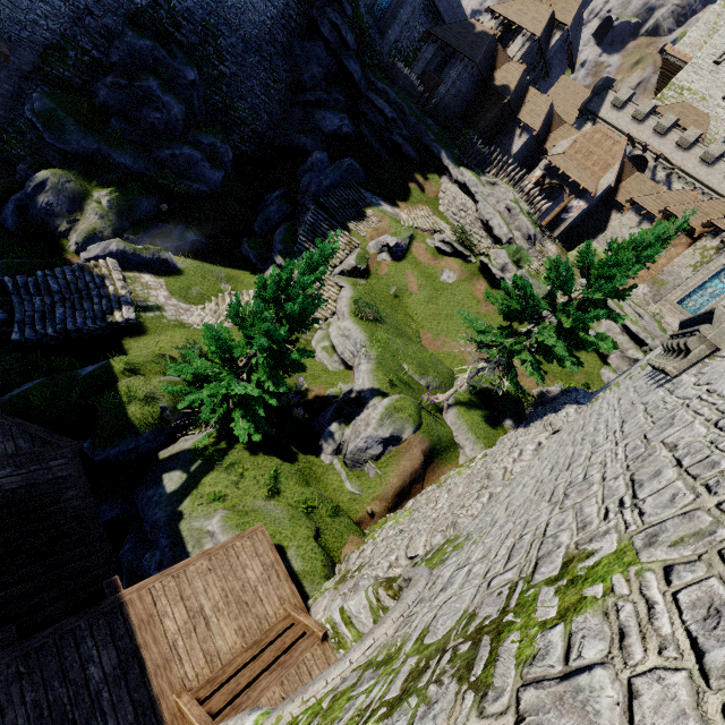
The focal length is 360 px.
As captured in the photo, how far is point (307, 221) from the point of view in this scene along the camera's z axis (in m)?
23.8

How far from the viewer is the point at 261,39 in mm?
24859

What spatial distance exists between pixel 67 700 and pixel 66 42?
2916 cm

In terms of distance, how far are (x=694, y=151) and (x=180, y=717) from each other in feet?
195

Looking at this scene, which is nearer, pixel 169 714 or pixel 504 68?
pixel 169 714

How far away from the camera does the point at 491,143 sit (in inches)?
1492

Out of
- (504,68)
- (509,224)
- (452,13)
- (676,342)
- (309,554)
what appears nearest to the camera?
(676,342)

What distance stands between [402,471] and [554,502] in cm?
806

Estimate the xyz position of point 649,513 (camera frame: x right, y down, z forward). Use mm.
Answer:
(2183, 1150, 2756)

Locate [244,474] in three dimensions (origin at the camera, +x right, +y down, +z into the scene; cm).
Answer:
(-381, 359, 1166)

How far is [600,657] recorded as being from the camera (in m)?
1.77

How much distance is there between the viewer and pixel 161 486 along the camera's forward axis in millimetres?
11195

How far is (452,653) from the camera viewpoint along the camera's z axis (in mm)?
2881

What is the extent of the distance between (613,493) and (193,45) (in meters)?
31.3

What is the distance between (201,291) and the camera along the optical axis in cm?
1930

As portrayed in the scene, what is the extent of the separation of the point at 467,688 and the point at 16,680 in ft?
22.3

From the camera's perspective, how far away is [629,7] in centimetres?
7531

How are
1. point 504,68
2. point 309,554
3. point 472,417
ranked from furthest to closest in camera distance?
1. point 504,68
2. point 472,417
3. point 309,554

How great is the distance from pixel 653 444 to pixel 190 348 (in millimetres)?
14809

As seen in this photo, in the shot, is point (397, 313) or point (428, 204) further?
point (428, 204)

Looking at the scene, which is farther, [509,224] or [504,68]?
[504,68]

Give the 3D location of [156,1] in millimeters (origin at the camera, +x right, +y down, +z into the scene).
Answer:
(-11707, -20544, 20641)

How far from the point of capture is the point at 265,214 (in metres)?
26.5
